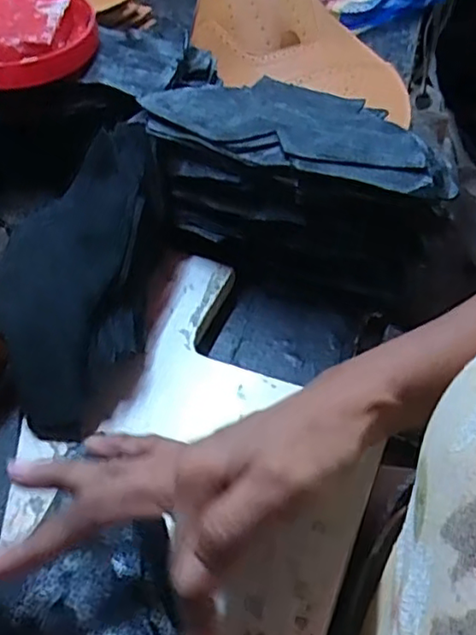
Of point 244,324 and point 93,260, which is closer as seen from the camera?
point 93,260

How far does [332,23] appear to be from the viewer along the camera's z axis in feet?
2.150

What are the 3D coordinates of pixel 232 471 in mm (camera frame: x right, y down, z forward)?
(-2, 62, 252)

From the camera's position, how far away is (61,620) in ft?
0.981

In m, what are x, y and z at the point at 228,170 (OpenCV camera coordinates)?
(-0.006, -0.095, 0.396)

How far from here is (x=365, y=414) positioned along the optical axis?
281 millimetres

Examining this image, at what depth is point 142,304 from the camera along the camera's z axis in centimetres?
39.5

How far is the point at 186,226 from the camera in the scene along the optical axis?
43.4cm

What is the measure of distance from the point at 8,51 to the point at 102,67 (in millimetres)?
66

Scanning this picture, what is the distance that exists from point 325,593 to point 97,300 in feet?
0.647

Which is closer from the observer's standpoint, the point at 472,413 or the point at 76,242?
the point at 472,413

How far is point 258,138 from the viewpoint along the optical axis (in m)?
0.395

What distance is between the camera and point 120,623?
0.297 m

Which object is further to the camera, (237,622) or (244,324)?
(244,324)

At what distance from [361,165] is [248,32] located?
300 mm

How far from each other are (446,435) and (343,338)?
0.711 feet

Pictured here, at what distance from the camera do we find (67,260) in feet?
1.221

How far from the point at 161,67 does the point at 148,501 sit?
0.331 meters

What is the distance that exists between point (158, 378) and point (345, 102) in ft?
0.738

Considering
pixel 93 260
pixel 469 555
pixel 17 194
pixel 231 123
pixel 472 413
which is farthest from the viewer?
pixel 17 194

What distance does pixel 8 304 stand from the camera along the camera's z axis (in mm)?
375

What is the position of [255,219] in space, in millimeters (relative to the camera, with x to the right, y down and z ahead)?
(12, -64, 399)

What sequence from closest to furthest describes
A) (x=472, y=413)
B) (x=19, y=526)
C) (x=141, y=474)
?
(x=472, y=413) → (x=141, y=474) → (x=19, y=526)
